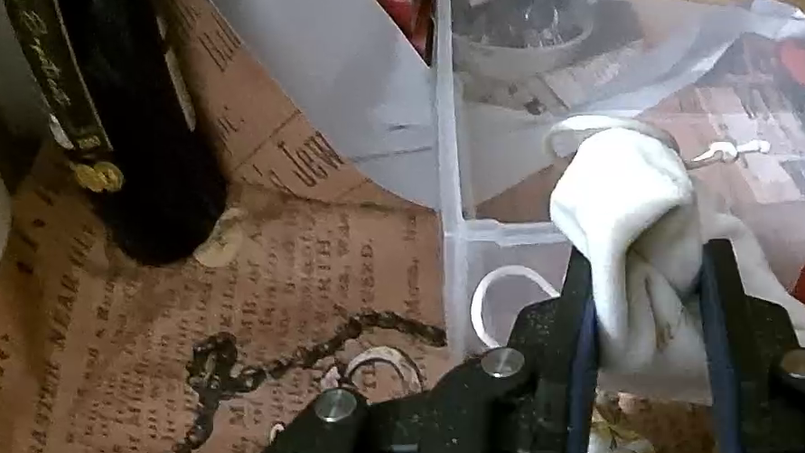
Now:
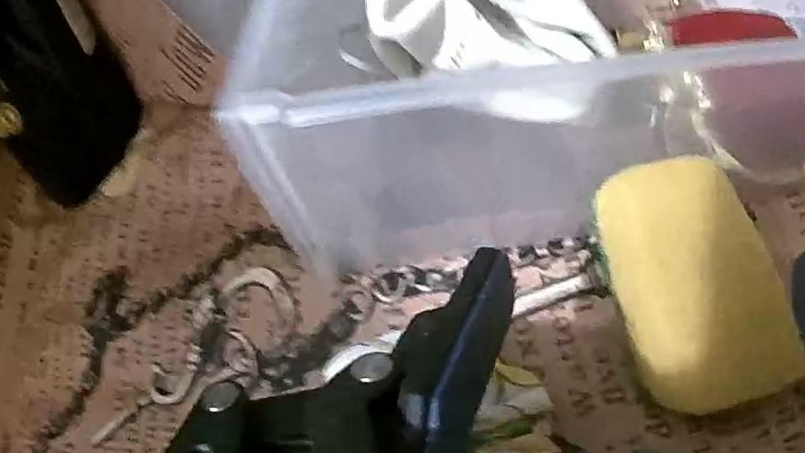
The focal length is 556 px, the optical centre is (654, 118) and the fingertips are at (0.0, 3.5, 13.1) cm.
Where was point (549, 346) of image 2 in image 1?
[634, 413]
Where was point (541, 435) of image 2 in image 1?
out of view
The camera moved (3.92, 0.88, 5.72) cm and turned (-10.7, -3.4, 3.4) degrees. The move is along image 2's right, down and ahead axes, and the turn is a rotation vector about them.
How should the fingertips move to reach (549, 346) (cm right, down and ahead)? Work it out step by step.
Same point in image 1: (634, 413)
Lens distortion: significant, but it mostly cancels in the depth
With the camera's turn undone = (634, 413) rotated by (10.7, 3.4, -3.4) degrees = (681, 290)
Disparity in x = 681 − 549 = 132 px
Pixels from centre = 681 − 654 = 27 px
Depth = (focal length × move right − pixels from centre × move ahead) ÷ disparity = (556 × 3.92 − 27 × 5.72) ÷ 132 = (2179.52 − 154.44) ÷ 132 = 2025.08 ÷ 132 = 15.3 cm
Right of the camera ≈ -3.1 cm
Down from the camera ≈ 6.8 cm
Offset = (right, down, depth) − fingertips = (-3.1, 6.8, 15.3) − (0.0, 3.5, 13.1) = (-3.1, 3.3, 2.2) cm
Between the fingers? no
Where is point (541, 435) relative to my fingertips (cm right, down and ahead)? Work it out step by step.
Same point in image 1: out of view, so can't triangulate
Depth ≈ 11.1 cm
Right of the camera ≈ -2.6 cm
Down from the camera ≈ 7.3 cm
Offset = (right, down, depth) − fingertips = (-2.6, 7.3, 11.1) − (0.0, 3.5, 13.1) = (-2.6, 3.8, -2.0) cm
Between the fingers? no
